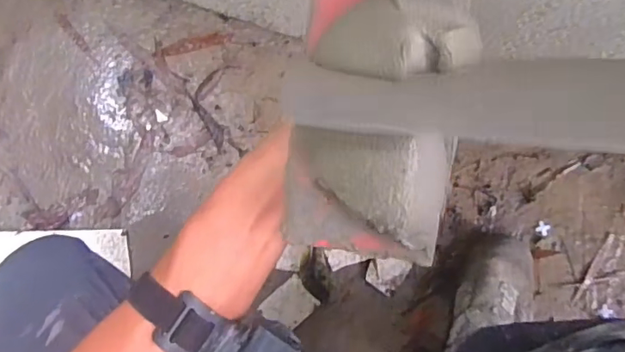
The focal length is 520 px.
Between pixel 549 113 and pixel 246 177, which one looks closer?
pixel 549 113

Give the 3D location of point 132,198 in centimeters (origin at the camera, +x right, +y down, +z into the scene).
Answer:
(-25.2, 3.1, 70.5)

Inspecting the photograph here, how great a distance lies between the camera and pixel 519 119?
285 mm

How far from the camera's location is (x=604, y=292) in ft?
2.549

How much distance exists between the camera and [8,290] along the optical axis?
0.416m

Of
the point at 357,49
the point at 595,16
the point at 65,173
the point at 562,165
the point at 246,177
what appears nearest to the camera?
the point at 357,49

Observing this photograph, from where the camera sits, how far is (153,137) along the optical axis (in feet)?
2.337

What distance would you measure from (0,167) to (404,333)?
61.2 centimetres

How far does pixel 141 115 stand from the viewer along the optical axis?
71.0 centimetres

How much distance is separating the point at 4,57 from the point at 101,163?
219 millimetres

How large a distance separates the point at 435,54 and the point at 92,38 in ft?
1.979

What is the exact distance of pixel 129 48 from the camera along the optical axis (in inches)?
27.99

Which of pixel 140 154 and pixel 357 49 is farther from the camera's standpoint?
pixel 140 154

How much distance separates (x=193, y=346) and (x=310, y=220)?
0.105 meters

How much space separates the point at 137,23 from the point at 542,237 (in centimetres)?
64.8

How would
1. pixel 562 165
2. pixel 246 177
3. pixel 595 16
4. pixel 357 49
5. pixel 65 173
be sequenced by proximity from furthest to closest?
pixel 562 165 → pixel 65 173 → pixel 595 16 → pixel 246 177 → pixel 357 49

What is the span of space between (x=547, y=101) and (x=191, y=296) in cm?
23.2

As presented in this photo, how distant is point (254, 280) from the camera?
0.344 metres

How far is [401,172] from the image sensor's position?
0.823 ft

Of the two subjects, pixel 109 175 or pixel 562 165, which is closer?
pixel 109 175

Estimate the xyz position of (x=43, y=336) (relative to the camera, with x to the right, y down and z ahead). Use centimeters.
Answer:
(-21.3, 12.6, 40.1)

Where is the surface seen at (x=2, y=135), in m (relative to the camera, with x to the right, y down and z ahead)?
(-0.448, -0.057, 0.701)

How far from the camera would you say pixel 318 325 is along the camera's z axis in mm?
727
